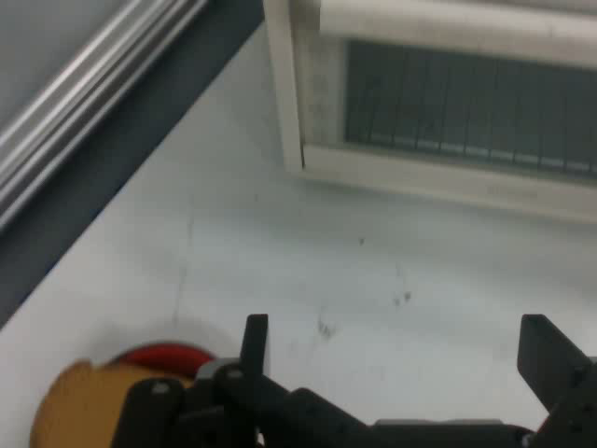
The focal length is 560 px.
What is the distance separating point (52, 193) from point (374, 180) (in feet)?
1.257

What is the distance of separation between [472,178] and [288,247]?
188 mm

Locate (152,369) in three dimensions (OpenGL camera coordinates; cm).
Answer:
(-12.7, -12.6, -49.1)

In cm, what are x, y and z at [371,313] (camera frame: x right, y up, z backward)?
(6.8, -8.4, -52.8)

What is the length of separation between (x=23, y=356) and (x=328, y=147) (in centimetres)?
34.9

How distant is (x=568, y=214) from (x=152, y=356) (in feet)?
1.328

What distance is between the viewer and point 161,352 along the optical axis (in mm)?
494

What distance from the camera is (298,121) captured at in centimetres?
49.6

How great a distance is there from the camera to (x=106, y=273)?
0.564 meters

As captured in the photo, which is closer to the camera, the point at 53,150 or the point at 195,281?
the point at 195,281

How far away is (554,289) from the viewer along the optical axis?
0.526 metres

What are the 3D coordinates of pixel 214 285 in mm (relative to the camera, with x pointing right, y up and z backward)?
(-83, -61, -551)

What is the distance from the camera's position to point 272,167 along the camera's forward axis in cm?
60.1

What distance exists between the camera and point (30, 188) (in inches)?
24.96

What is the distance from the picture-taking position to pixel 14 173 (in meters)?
0.622

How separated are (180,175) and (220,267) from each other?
11.7 cm

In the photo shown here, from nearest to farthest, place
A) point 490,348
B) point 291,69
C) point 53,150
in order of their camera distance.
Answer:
point 291,69 < point 490,348 < point 53,150

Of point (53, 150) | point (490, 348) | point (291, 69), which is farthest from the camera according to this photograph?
point (53, 150)

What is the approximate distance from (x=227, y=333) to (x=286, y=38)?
275 millimetres

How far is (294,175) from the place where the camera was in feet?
1.943

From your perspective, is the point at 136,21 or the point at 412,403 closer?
the point at 412,403

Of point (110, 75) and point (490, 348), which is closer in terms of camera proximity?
point (490, 348)

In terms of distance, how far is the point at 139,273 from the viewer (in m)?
0.561
